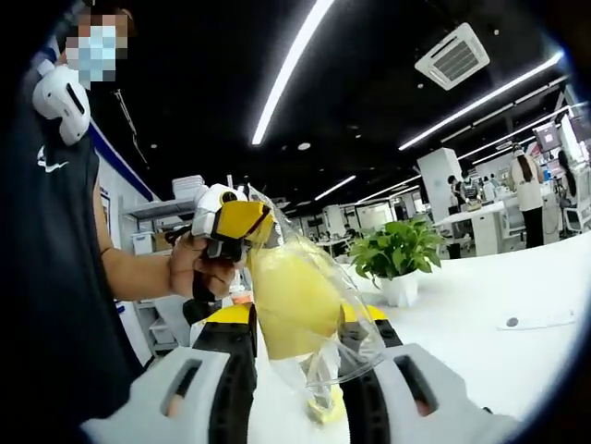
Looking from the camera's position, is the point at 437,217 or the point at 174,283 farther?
the point at 437,217

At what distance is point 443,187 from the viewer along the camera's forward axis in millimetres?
4168

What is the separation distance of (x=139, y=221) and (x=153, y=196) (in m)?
1.098

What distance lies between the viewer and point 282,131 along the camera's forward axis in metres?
2.867

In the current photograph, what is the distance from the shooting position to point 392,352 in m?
0.056

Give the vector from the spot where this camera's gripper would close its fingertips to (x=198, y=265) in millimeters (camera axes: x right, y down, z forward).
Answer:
(-139, 4, 94)

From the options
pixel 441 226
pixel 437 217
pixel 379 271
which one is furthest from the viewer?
pixel 437 217

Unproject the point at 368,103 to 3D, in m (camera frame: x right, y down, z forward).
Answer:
(1.052, -1.692, 2.360)

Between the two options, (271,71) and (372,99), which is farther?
(372,99)

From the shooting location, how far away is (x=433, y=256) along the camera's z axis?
1.862ft

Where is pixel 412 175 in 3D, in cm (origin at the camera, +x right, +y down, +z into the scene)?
(350.0, -131.1, 508.4)

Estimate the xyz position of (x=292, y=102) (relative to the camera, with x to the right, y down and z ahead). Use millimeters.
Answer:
(-65, -1524, 2233)

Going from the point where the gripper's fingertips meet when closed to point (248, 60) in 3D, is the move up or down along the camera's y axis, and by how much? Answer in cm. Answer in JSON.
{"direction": "up", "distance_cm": 162.8}

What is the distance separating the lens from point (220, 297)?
0.740ft

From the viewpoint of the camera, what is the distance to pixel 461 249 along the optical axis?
266.9 centimetres

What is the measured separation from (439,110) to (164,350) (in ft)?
18.298

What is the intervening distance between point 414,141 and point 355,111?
187.0 centimetres

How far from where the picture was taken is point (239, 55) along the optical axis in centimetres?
133.2

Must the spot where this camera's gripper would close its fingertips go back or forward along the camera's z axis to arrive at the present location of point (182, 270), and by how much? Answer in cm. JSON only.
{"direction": "forward", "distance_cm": 9.9}

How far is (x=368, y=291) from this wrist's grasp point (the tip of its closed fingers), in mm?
866

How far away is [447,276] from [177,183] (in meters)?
2.674

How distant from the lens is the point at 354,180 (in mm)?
5390

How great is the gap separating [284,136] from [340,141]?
110.9 centimetres

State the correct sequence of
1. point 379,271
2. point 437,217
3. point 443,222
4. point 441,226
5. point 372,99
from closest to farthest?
point 379,271, point 372,99, point 443,222, point 441,226, point 437,217

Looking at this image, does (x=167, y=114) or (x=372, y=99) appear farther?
(x=372, y=99)

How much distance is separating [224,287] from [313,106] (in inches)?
107.43

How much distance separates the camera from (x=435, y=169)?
14.269 feet
